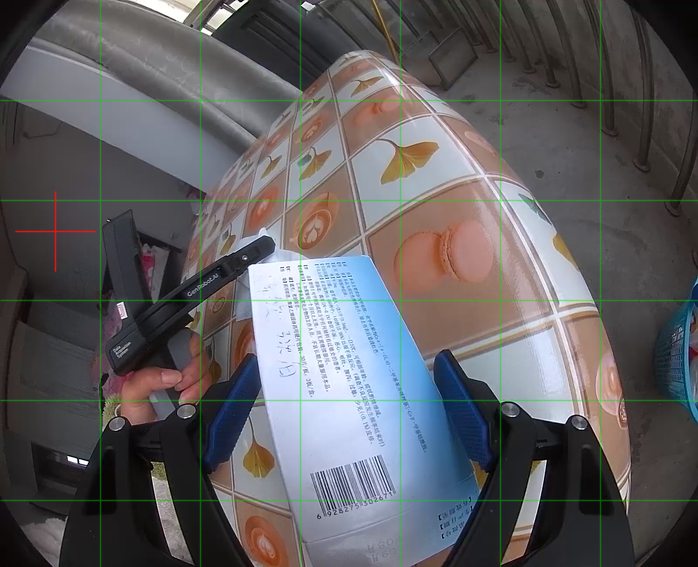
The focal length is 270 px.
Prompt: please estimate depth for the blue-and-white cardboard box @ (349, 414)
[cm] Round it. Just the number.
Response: 9

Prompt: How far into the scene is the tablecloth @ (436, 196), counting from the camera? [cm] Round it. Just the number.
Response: 15

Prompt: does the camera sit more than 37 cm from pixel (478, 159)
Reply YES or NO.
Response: NO

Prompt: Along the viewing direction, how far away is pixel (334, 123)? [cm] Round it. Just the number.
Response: 29

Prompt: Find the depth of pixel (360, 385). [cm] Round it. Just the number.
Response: 10

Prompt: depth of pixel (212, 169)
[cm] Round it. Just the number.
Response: 93

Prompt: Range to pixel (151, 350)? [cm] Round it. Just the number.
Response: 17

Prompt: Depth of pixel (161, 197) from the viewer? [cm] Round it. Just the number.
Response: 160

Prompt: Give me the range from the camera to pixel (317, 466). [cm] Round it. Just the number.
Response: 8

